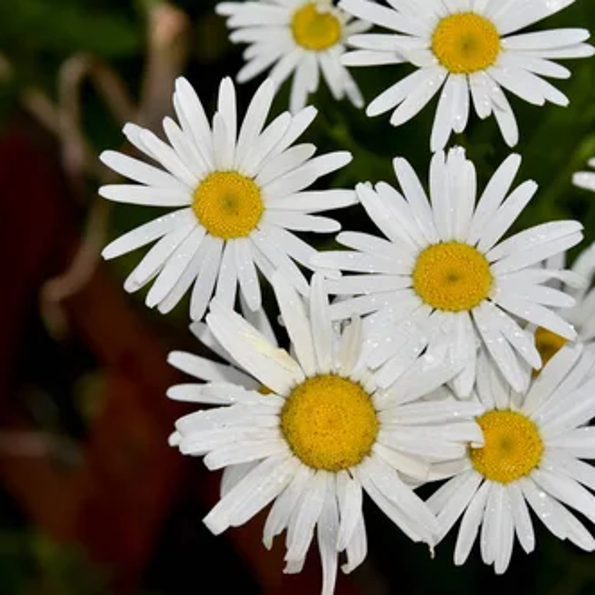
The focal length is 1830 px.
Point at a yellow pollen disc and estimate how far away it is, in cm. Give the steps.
Location: (330, 423)
Endpoints: (291, 393), (368, 452)
Size in pixels = sqrt((368 - 291)^2 + (452 - 393)^2) = 97 px
Actual size ≈ 1.3 cm
Depth = focal length * actual size / size in pixels = 1830 * 1.3 / 97 = 24.5 cm
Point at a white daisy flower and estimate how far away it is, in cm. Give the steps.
Location: (452, 271)
Endpoints: (321, 253), (572, 300)
Size in pixels = sqrt((572 - 321)^2 + (300 - 253)^2) = 255 px
Actual size ≈ 3.4 cm
Depth = focal length * actual size / size in pixels = 1830 * 3.4 / 255 = 24.4 cm
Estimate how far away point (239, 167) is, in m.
0.254
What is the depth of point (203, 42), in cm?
38.4
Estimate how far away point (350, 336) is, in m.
0.247
